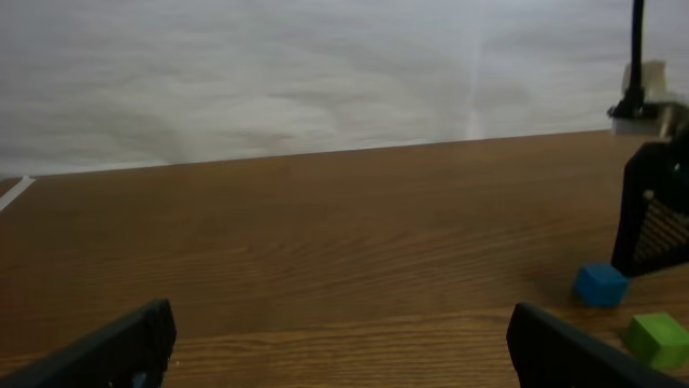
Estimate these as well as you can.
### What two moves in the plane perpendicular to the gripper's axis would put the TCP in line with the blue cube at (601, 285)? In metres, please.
0.214 m to the right / 0.126 m down

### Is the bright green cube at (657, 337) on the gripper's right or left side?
right

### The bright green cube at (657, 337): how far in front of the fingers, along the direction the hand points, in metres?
0.120 m

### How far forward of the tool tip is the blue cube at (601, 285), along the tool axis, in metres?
0.172 m

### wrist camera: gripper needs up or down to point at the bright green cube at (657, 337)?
down

